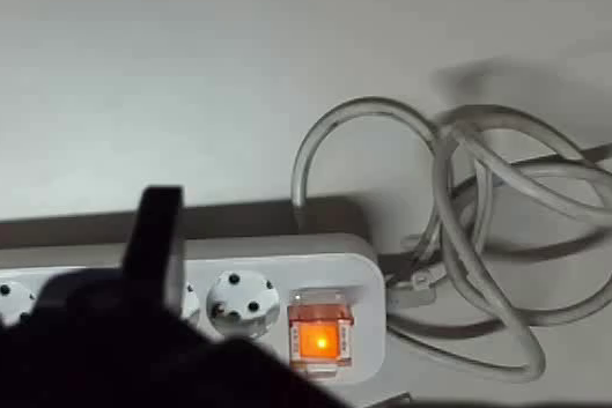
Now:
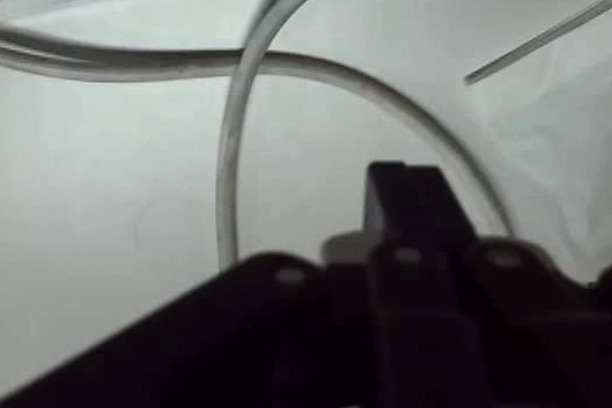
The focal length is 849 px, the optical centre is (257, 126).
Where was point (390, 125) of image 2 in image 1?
out of view
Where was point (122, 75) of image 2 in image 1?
out of view
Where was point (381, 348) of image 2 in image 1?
on the gripper
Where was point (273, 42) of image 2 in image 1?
out of view
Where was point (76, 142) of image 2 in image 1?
out of view
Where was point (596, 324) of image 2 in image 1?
on the gripper
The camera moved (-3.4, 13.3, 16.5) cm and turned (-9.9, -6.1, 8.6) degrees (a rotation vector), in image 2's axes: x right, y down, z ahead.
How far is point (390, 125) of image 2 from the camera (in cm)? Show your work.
In image 1: out of view, so can't triangulate
Depth: about 38.5 cm
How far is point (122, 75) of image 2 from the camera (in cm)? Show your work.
In image 1: out of view, so can't triangulate
Depth: about 37.0 cm
